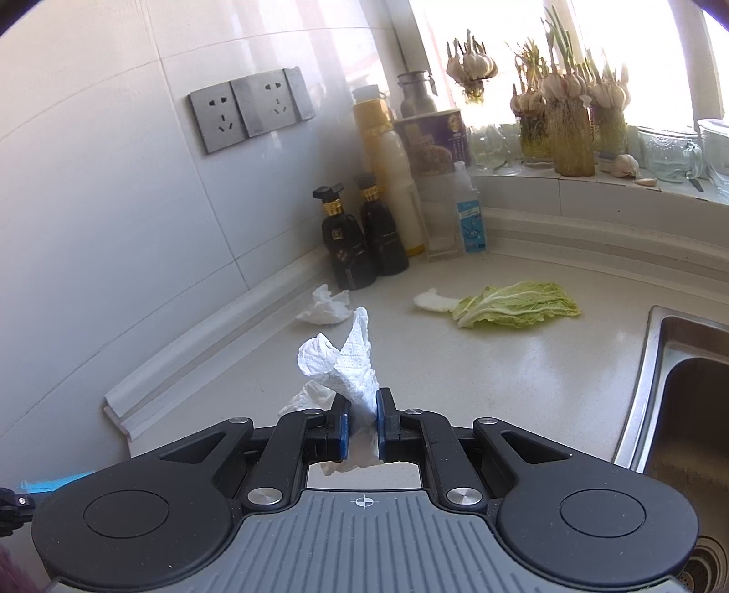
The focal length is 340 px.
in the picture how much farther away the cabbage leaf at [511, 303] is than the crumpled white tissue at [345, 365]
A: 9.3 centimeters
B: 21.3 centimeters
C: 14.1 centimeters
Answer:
B
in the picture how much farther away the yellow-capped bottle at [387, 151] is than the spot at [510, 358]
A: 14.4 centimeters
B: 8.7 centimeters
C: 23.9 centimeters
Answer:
A
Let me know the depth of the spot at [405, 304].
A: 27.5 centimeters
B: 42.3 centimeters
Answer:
B
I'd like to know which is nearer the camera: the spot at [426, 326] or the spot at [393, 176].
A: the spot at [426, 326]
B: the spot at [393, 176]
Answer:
A
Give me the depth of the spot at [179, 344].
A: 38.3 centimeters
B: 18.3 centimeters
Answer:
A
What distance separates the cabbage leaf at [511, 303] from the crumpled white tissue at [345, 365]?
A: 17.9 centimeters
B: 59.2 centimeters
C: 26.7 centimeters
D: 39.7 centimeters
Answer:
C
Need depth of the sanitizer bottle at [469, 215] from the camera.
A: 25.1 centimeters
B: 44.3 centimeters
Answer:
B
